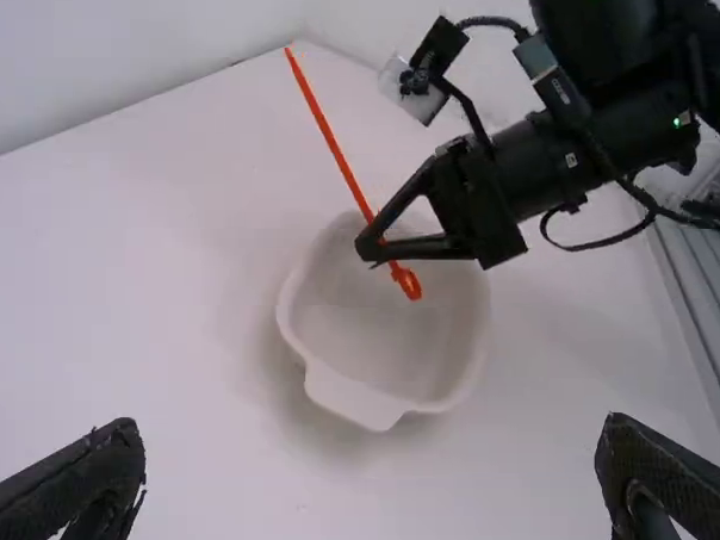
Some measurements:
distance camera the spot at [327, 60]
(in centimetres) Around 82.8 cm.
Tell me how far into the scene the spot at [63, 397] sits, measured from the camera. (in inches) About 10.2 in from the camera.
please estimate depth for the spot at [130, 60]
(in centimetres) It's 50.3 cm away.
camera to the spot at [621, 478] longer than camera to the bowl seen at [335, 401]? nope
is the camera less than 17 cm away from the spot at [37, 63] nope
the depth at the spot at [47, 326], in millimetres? It's 287 mm away.
